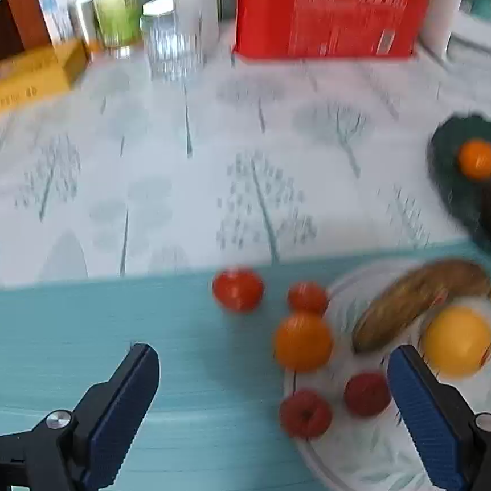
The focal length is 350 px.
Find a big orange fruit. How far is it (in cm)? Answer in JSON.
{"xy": [304, 343], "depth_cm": 21.7}
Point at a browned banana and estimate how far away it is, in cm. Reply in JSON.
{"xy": [430, 284], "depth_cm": 24.1}
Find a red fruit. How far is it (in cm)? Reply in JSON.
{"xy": [304, 415], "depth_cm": 20.0}
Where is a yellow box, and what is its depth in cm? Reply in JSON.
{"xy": [22, 78], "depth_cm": 37.3}
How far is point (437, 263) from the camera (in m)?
0.252
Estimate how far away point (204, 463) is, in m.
0.204
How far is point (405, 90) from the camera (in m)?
0.427
